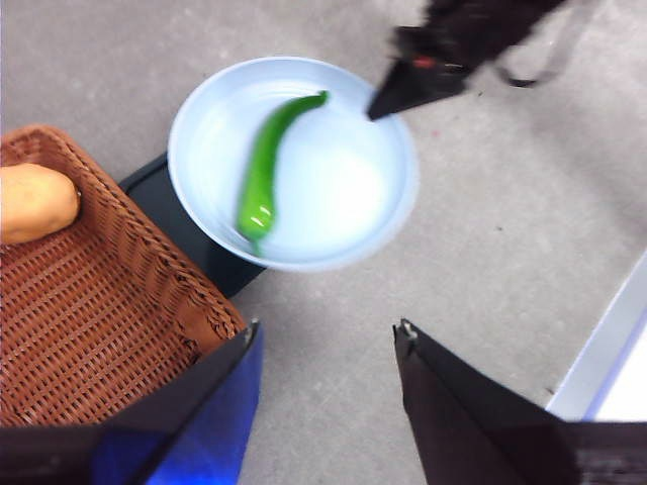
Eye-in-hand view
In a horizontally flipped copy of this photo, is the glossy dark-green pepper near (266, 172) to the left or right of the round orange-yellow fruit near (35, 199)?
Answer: Left.
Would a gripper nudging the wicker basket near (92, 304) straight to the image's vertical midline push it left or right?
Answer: Right.
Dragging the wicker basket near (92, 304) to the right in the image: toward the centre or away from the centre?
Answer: Toward the centre.
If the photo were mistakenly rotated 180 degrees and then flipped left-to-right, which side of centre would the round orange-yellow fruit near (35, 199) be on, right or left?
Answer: Left.
